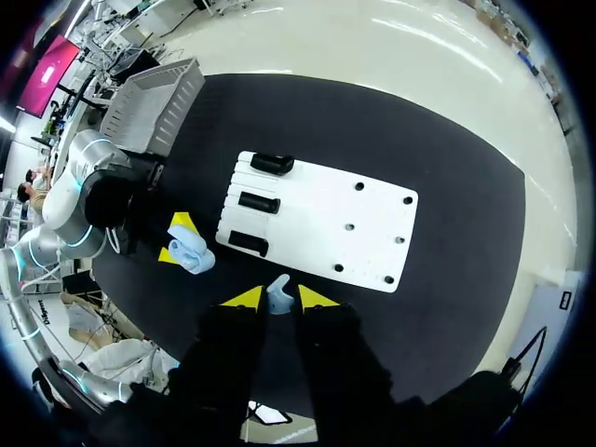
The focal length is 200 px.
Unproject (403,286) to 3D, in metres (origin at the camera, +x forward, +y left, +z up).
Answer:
(0.250, -0.178, -0.105)

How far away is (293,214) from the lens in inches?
11.32

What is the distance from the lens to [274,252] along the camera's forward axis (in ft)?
0.95

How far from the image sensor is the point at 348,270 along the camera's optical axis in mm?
266

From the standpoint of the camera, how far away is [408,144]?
0.867 feet

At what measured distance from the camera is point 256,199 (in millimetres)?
277

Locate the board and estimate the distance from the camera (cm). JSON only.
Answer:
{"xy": [321, 229], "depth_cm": 27.8}

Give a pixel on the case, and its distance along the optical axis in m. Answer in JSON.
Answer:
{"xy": [192, 252], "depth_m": 0.173}

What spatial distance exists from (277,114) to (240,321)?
1.075ft

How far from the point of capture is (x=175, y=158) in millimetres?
347

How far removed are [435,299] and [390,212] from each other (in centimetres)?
17.0

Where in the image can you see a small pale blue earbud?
(280,293)

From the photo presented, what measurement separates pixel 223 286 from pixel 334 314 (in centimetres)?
26.3

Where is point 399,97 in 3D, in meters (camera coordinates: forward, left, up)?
(0.272, -0.211, 0.225)

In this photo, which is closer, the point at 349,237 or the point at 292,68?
the point at 349,237

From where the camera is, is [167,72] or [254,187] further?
[167,72]

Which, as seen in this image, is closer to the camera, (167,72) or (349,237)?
(349,237)

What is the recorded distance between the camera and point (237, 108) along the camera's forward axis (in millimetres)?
330

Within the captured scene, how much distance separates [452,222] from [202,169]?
443 millimetres

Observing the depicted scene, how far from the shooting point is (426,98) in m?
0.27
